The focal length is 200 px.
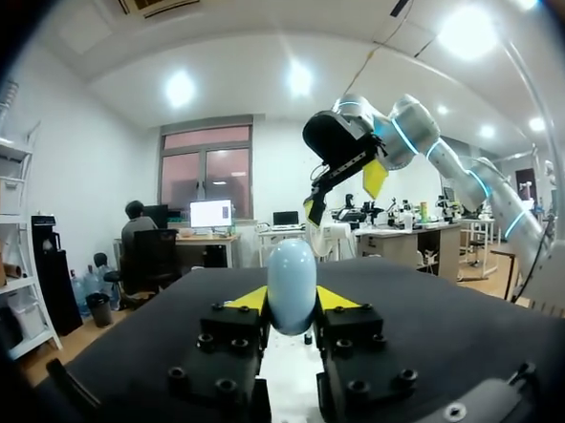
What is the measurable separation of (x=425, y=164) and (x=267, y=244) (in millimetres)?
3021

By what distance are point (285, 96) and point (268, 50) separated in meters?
0.891

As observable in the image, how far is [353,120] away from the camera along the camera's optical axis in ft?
1.033

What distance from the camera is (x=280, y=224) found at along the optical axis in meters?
2.453

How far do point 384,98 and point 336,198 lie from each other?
162.3 cm

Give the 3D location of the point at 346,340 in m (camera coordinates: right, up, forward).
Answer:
(0.024, -0.049, 0.062)

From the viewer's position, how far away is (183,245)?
2.086 metres

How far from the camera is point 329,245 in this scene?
1.210m

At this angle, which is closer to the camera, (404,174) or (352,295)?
(352,295)

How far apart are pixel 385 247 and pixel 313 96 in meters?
2.109

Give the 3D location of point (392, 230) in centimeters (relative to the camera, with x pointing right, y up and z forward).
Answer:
(89.2, -15.6, 145.9)

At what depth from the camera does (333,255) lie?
122.8cm

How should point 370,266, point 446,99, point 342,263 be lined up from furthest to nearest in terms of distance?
1. point 446,99
2. point 342,263
3. point 370,266

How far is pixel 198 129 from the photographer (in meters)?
2.841

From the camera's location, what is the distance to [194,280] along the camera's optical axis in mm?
517

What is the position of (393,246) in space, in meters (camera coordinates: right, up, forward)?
(0.867, -0.278, 1.390)

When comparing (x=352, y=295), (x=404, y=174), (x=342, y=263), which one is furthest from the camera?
(x=404, y=174)

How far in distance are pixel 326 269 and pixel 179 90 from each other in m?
2.559

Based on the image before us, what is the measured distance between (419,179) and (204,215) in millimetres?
3348

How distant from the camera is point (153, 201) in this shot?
277.6 centimetres

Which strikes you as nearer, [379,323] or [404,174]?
[379,323]

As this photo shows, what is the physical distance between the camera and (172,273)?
5.103ft

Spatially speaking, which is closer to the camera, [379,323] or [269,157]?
[379,323]
